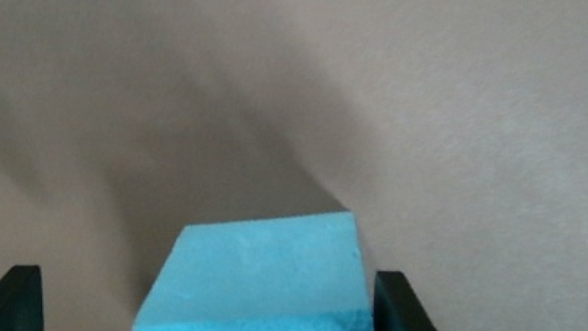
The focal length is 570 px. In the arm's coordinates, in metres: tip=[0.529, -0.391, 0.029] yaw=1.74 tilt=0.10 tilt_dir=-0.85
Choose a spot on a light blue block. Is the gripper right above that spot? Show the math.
Light blue block: at (262, 327)
Going straight down, the gripper lands at: (209, 298)
Gap right in the picture ~ 0.018 m
Gap up in the picture ~ 0.009 m (measured in the arm's xy plane; from this camera angle, the point appears below the landing spot)
Picture right, in the arm's axes = (cos(yaw), sin(yaw)) = (cos(1.74), sin(1.74)) = (-0.168, 0.986)
Picture up, in the arm's axes = (-sin(yaw), cos(yaw)) = (-0.986, -0.168)
Move = gap right * picture right + gap up * picture up = 0.018 * (-0.168, 0.986) + 0.009 * (-0.986, -0.168) = (-0.012, 0.016) m
Goal = tip + move = (0.529, -0.391) + (-0.012, 0.016) = (0.517, -0.375) m
Length of the move = sqrt((-0.012)**2 + 0.016**2) = 0.02000 m
Lined up (within 0.02 m)? 0.02000 >= 0.02, so no
